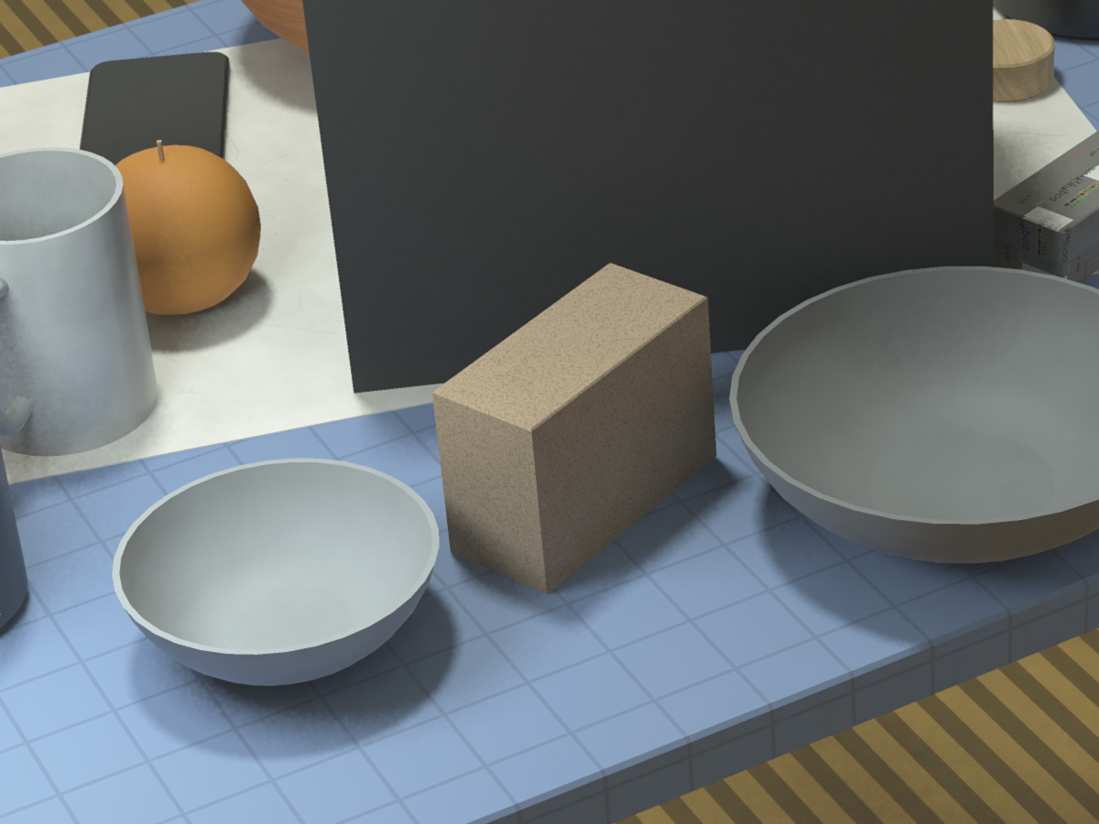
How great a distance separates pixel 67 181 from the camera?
153.8cm

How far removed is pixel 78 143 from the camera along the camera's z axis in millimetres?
1769

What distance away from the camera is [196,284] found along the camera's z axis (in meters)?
1.581

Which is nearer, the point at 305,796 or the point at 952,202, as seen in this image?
the point at 305,796

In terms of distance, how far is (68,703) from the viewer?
137.5cm

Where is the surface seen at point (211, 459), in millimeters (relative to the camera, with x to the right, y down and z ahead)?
(-153, 21, 1515)

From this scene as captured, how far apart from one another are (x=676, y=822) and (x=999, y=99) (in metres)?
1.026

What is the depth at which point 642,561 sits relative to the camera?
1.426 meters

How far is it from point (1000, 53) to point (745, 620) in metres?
0.462

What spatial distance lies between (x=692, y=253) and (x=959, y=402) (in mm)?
139

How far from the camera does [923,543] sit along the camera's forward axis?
135.4 cm

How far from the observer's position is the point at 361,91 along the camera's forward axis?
1462mm

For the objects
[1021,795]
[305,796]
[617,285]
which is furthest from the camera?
[1021,795]

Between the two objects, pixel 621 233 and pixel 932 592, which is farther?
pixel 621 233

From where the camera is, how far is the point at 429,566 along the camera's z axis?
53.64 inches

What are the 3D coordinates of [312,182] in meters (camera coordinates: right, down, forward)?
(-0.122, -0.118, 1.715)

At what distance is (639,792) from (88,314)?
0.351m

